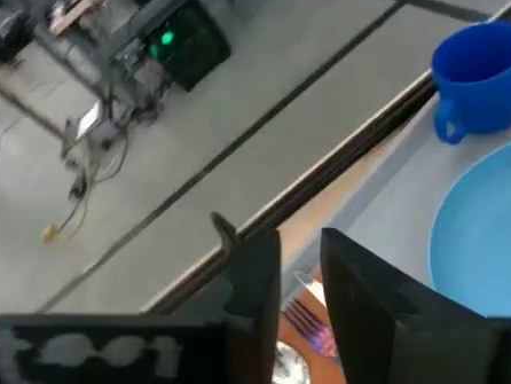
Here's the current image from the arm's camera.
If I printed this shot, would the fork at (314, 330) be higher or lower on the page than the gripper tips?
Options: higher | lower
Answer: lower
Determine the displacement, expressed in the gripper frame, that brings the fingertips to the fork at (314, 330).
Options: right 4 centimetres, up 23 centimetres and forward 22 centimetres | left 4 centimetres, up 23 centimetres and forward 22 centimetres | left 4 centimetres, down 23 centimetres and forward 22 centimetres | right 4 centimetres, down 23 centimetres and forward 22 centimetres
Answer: right 4 centimetres, down 23 centimetres and forward 22 centimetres
